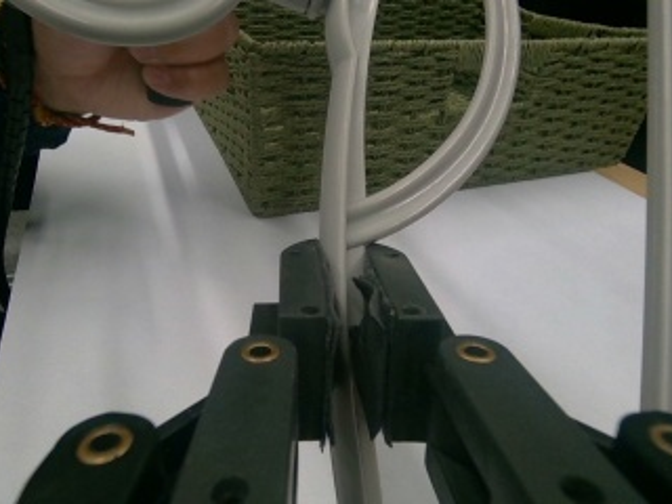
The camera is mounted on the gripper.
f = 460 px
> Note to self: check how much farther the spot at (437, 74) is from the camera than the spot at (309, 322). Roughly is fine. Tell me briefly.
262mm.
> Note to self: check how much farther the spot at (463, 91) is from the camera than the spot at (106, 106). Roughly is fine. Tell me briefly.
131mm.
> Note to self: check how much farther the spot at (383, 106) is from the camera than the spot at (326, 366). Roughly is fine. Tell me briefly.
254mm.
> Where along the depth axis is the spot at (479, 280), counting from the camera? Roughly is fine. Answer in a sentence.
I'd estimate 306mm.
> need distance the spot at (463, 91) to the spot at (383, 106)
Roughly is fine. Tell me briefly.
67mm or so.
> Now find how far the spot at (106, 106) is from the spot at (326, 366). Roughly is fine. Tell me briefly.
Approximately 206mm.
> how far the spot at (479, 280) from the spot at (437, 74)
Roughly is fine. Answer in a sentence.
My estimate is 151mm.
